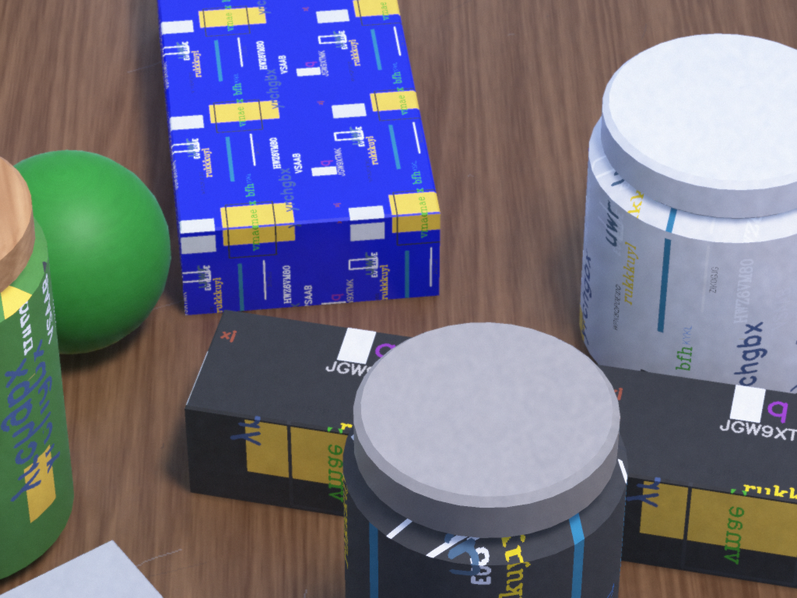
Looking at this photo, what's the depth of the jar located at (484, 470)?
=> ~71.3 cm
depth of the ball located at (97, 245)
=> ~88.6 cm
What is the depth value of the box located at (296, 154)?
=> ~94.8 cm
camera distance: the point at (440, 62) less than the point at (660, 345)?
=> No
Distance of the point at (305, 423) from the lens?
=> ~85.0 cm
depth from camera for the point at (575, 242)
=> ~97.2 cm
What's the spatial distance between the ball located at (97, 245) and the jar located at (484, 470)?
=> ~21.7 cm
